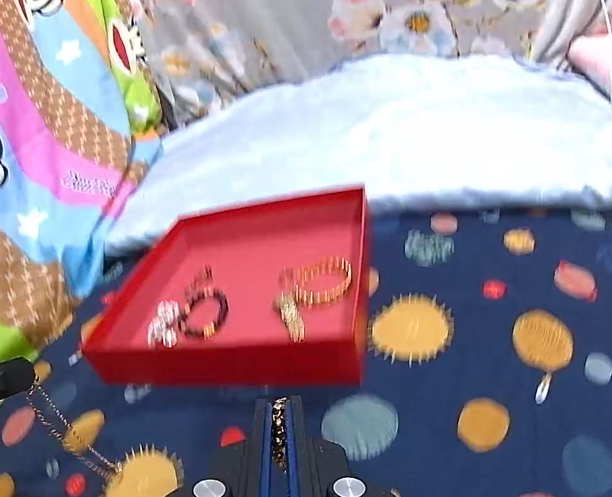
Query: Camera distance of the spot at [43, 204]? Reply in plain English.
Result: Estimated at 22.6 inches.
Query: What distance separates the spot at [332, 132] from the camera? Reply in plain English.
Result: 27.8 inches from the camera.
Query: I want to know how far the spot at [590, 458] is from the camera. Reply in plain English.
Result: 6.6 inches or so.
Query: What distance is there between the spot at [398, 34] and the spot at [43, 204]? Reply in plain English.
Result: Roughly 39.9 inches in a straight line.
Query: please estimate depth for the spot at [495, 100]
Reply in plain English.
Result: Roughly 29.7 inches from the viewpoint.
